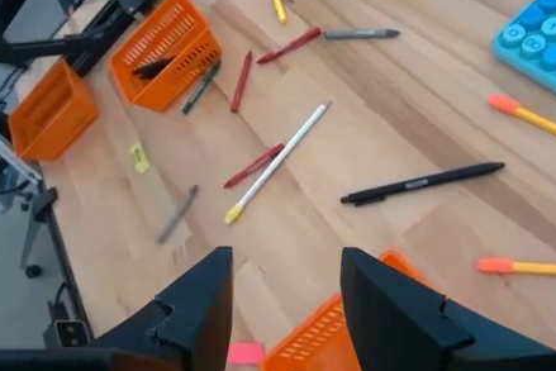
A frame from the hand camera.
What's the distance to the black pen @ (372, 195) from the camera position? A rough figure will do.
40 cm.
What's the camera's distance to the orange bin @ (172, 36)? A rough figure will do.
61 cm.
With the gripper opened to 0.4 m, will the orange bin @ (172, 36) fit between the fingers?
Yes.
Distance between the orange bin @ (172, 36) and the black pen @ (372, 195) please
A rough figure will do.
40 cm.
